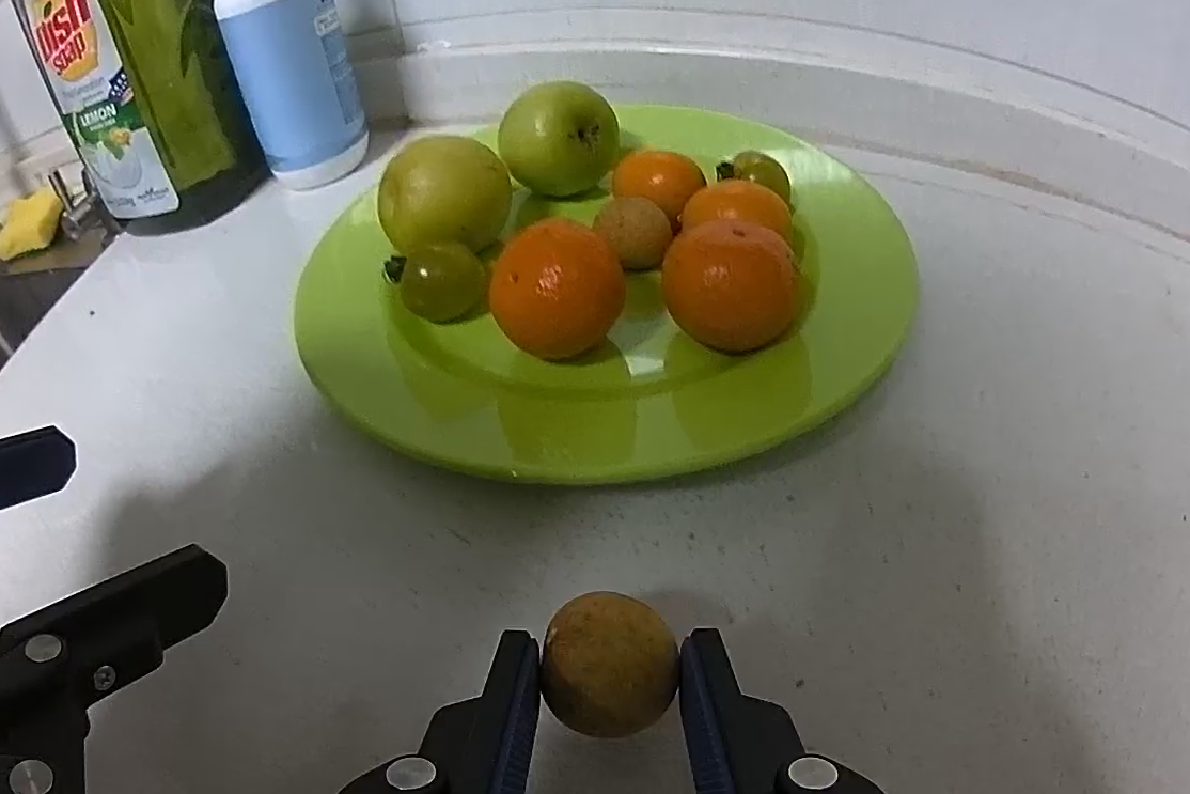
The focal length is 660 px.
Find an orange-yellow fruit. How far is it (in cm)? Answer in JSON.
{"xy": [554, 293], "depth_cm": 17.8}
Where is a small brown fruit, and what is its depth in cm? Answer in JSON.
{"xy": [608, 659], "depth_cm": 11.4}
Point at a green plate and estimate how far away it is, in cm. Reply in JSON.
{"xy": [650, 404], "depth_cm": 18.1}
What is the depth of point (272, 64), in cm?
24.4
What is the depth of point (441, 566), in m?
0.168
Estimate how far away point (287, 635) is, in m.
0.158
